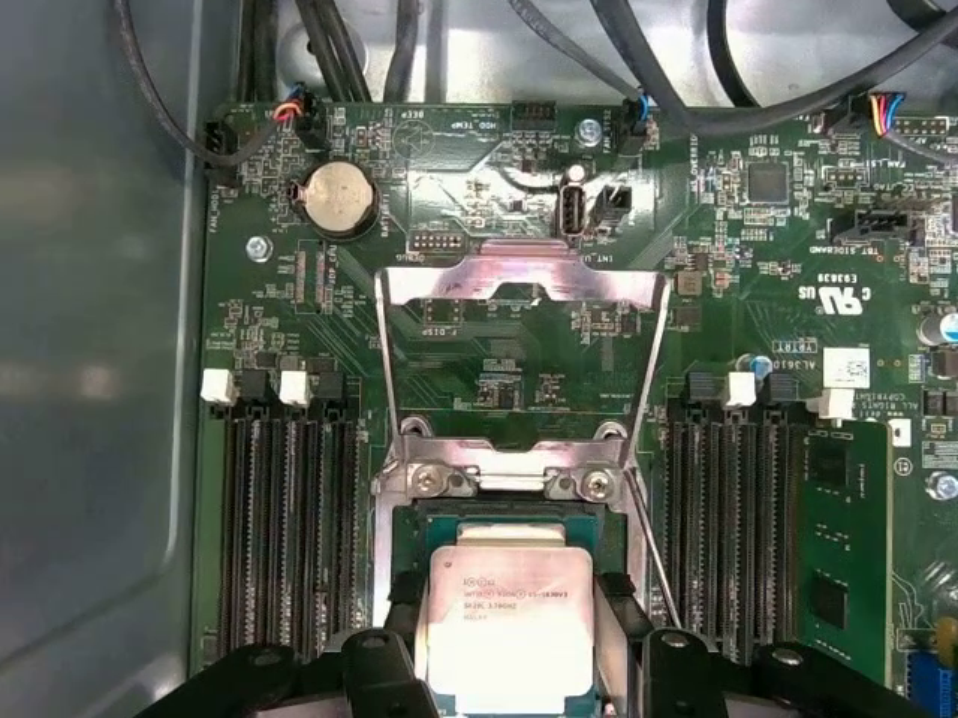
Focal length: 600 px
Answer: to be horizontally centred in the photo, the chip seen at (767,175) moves left.
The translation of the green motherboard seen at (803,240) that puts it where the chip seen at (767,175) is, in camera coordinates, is 1.0 centimeters left, 1.9 centimeters up and 0.1 centimeters forward.
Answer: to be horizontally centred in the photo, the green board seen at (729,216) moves left.
